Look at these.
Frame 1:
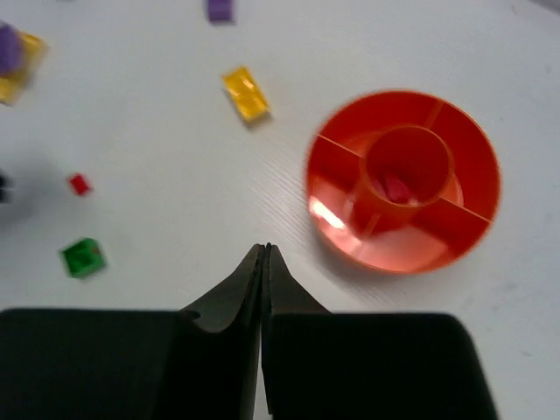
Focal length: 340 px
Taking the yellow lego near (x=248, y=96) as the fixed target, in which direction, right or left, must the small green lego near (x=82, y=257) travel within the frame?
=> right
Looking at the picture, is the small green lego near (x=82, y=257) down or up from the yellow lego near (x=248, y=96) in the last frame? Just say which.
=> down
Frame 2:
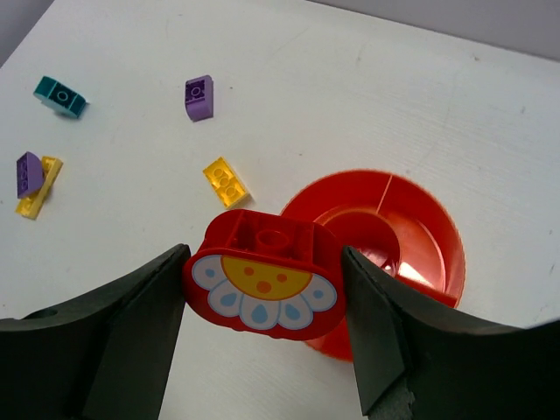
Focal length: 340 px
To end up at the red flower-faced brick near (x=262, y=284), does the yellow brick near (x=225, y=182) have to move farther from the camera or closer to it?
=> closer
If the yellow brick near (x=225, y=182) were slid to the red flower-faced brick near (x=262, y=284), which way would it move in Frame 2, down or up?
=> down
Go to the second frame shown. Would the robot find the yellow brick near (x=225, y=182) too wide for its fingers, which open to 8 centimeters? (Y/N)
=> N
